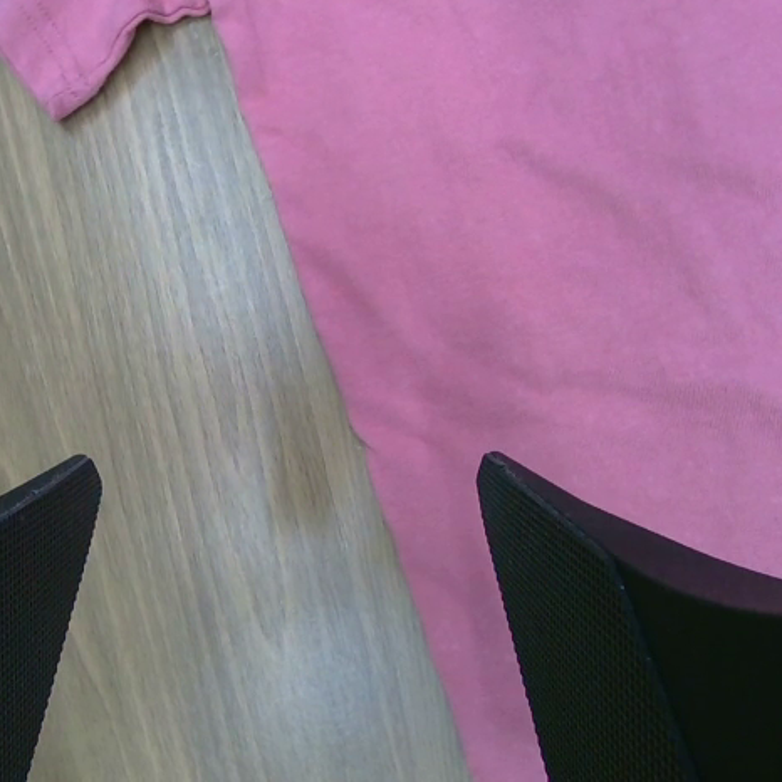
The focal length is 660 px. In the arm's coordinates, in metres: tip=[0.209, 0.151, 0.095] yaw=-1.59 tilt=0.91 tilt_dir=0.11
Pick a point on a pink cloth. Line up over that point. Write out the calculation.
Pink cloth: at (557, 187)
Going straight down, the gripper lands at: (334, 446)
Error right in the picture ≈ 0.077 m
Error up in the picture ≈ 0.085 m
Picture right, in the arm's axes = (cos(yaw), sin(yaw)) = (cos(-1.59), sin(-1.59)) = (-0.019, -1.000)
Picture up, in the arm's axes = (-sin(yaw), cos(yaw)) = (1.000, -0.019)
Move = error right · picture right + error up · picture up = 0.077 · (-0.019, -1.000) + 0.085 · (1.000, -0.019) = (0.084, -0.079) m
New position = tip + move = (0.209, 0.151) + (0.084, -0.079) = (0.293, 0.072) m
Distance to move = √(0.084² + (-0.079)²) = 0.115 m
Lined up before the move (within 0.02 m)? 0.115 ≥ 0.02, so no
